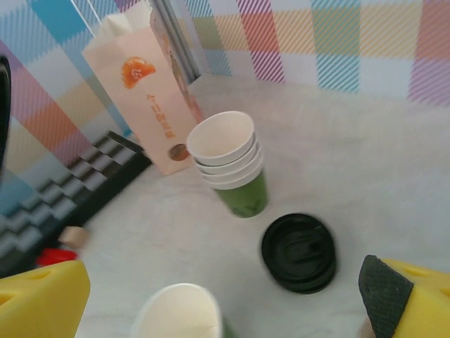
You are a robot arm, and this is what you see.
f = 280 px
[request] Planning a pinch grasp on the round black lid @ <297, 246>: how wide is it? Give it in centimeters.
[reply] 8.3 cm.
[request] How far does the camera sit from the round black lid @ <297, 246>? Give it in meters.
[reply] 0.344 m.
